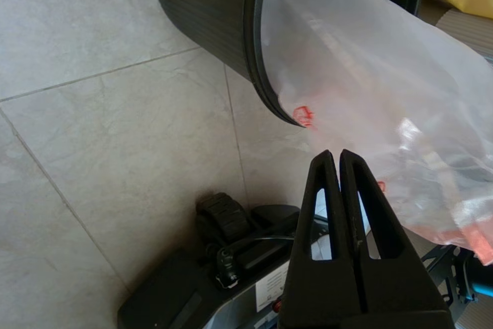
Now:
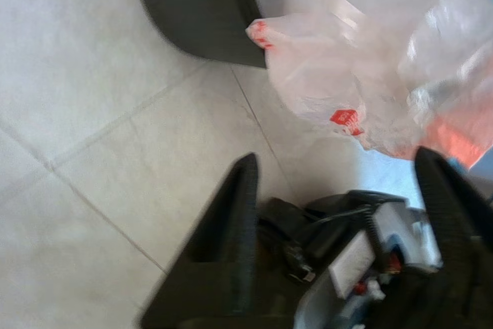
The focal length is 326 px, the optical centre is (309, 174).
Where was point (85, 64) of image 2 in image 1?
[69, 9]
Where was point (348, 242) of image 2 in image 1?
[279, 263]
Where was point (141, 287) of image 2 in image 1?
[58, 244]
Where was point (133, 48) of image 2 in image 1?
[127, 9]
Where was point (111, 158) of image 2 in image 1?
[67, 110]
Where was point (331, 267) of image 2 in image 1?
[256, 281]
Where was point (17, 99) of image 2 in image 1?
out of view
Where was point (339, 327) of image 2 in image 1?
out of view
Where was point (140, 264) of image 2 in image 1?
[65, 221]
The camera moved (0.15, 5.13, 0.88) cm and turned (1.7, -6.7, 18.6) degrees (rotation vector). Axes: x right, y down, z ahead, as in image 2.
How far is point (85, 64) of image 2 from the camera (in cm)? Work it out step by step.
In image 1: (69, 9)
Lens distortion: small
With the camera's turn undone = (69, 9) rotated by (-1.7, 6.7, -18.6) degrees = (91, 105)
Shift in y = 105 − 64 = 41 px
Pixels from centre = 105 − 174 = -69 px
Depth = (focal length × move down − pixels from centre × move ahead) / shift = (326 × 5.13 − (-69) × 0.88) / 41 = (1672.38 − (-60.72)) / 41 = 1733.1 / 41 = 42.3 cm
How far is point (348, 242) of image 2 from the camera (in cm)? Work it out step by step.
In image 1: (279, 263)
Lens distortion: small
With the camera's turn undone = (279, 263) rotated by (-1.7, 6.7, -18.6) degrees = (348, 272)
Shift in y = 272 − 242 = 30 px
Pixels from centre = 272 − 174 = 98 px
Depth = (focal length × move down − pixels from centre × move ahead) / shift = (326 × 5.13 − 98 × 0.88) / 30 = (1672.38 − 86.24) / 30 = 1586.14 / 30 = 52.9 cm
